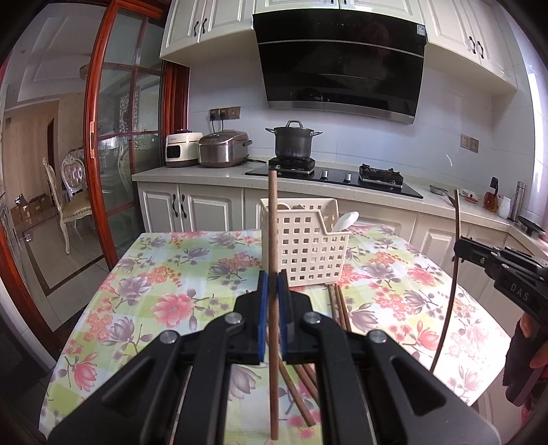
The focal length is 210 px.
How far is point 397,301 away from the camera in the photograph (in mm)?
336

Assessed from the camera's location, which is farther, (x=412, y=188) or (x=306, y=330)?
(x=412, y=188)

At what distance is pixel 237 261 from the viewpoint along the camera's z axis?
0.46 m

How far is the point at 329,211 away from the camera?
1.348ft

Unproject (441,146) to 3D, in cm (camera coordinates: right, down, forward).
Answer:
(111.2, -52.2, 99.1)

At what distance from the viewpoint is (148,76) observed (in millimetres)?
1073

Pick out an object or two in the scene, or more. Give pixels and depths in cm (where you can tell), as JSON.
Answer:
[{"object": "pastel floral cloth", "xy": [164, 274], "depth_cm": 39.3}, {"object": "brown chopstick", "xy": [273, 239]}, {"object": "cream basket", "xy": [308, 250], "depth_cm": 34.4}]

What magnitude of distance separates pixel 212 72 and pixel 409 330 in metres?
1.81

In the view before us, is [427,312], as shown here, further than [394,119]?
No

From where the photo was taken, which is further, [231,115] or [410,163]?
[231,115]

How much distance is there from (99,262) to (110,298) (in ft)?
6.11

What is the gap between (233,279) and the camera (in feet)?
1.31

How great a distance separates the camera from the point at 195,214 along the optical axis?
104.8cm

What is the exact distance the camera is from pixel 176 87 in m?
1.32

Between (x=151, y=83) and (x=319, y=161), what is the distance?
1405mm

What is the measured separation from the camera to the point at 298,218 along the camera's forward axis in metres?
0.32

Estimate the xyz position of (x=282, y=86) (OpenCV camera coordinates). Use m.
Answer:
(0.053, -0.816, 1.048)

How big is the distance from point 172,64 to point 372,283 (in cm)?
191.6
